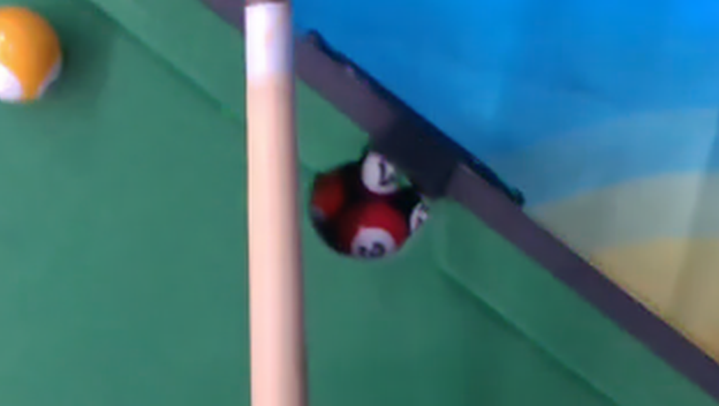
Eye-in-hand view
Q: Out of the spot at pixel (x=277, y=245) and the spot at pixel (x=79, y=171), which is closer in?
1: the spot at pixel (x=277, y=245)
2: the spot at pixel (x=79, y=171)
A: 1: the spot at pixel (x=277, y=245)
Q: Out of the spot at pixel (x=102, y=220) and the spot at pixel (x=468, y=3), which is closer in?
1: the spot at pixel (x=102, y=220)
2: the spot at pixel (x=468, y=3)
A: 1: the spot at pixel (x=102, y=220)
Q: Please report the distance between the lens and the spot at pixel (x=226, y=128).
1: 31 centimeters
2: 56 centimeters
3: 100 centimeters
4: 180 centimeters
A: 1: 31 centimeters
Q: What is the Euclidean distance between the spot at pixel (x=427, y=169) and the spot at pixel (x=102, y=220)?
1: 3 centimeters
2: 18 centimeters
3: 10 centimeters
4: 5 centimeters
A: 3: 10 centimeters
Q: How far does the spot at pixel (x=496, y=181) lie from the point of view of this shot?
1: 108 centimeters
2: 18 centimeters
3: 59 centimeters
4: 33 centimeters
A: 4: 33 centimeters
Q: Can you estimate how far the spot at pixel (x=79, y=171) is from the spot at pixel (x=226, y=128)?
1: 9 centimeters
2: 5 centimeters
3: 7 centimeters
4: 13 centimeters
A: 2: 5 centimeters
